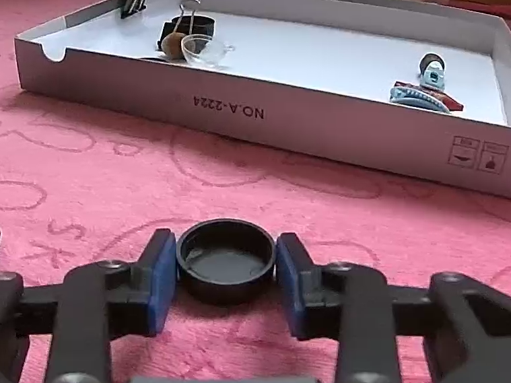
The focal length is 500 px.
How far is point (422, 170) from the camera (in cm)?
21.7
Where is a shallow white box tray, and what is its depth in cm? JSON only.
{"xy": [314, 64], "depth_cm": 34.7}
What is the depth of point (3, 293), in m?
0.080
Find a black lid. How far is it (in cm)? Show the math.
Pixel: (224, 256)
Opposite edges: (225, 219), (225, 305)
Apparent size = 305 - 219 = 86 px
Actual size ≈ 2.8 cm
Distance = focal length · actual size / apparent size = 500 · 2.8 / 86 = 16.3 cm
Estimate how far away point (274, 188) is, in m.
0.218
